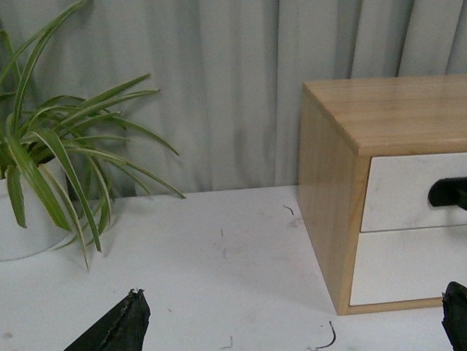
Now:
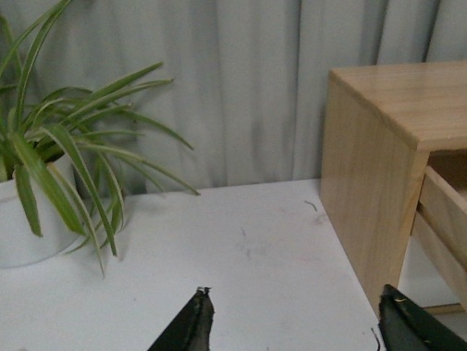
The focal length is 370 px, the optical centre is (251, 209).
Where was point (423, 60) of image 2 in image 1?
[396, 74]
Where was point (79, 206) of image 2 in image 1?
[68, 205]
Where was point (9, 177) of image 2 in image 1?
[2, 176]
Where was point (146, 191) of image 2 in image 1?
[135, 194]
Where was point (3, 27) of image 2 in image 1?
[4, 40]
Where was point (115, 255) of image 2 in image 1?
[99, 251]
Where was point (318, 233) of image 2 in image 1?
[292, 235]
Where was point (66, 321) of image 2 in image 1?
[49, 310]
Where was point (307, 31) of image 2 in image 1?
[284, 47]
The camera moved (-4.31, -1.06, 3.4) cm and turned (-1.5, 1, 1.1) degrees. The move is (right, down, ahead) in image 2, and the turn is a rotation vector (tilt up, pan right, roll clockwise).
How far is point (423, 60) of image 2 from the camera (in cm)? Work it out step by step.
Same point in image 1: (396, 74)
Lens distortion: small
With the camera's turn undone = (396, 74) rotated by (1.5, -1, -1.1) degrees = (387, 61)
Parallax in x = 387 - 423 = -36 px
Pixels from centre = 387 - 251 = 136 px
Depth = (focal length * move right - pixels from centre * move ahead) / parallax = (370 * (-4.31) - 136 * 3.4) / (-36) = (-1594.7 - 462.4) / (-36) = -2057.1 / (-36) = 57.1 cm
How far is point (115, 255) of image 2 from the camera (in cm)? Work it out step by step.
Same point in image 1: (99, 251)
Lens distortion: small
With the camera's turn undone = (99, 251) rotated by (1.5, -1, -1.1) degrees = (93, 244)
Parallax in x = 93 - 115 = -22 px
Pixels from centre = 93 - 251 = -158 px
Depth = (focal length * move right - pixels from centre * move ahead) / parallax = (370 * (-4.31) - (-158) * 3.4) / (-22) = (-1594.7 - (-537.2)) / (-22) = -1057.5 / (-22) = 48.1 cm
